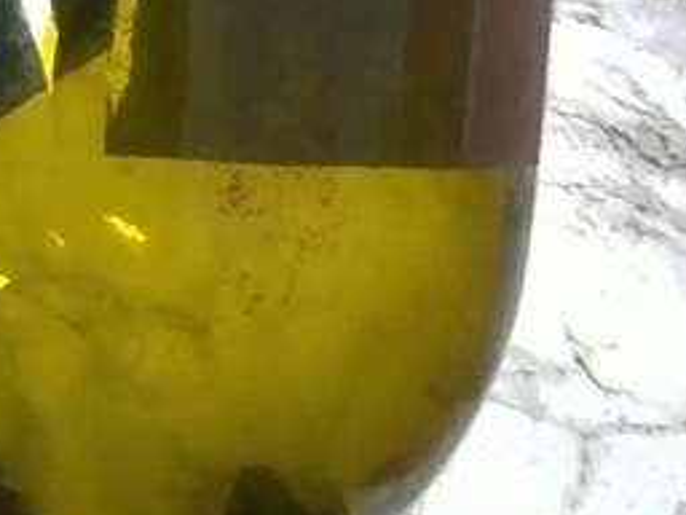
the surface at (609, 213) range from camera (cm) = 37.7
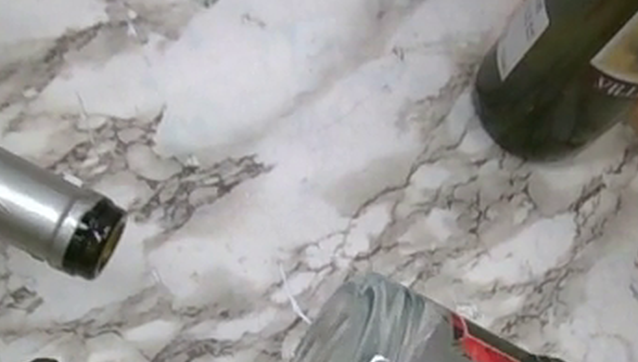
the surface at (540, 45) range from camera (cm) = 37.3
